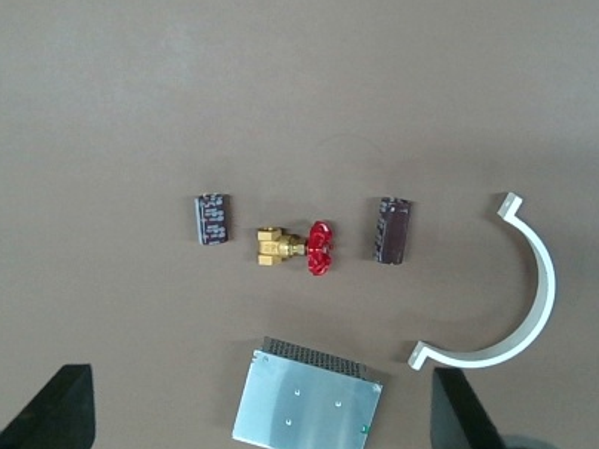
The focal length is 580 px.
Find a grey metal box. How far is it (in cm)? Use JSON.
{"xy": [309, 400], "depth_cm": 56.3}
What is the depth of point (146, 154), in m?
0.581
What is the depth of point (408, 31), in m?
0.552
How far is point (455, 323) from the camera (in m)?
0.585
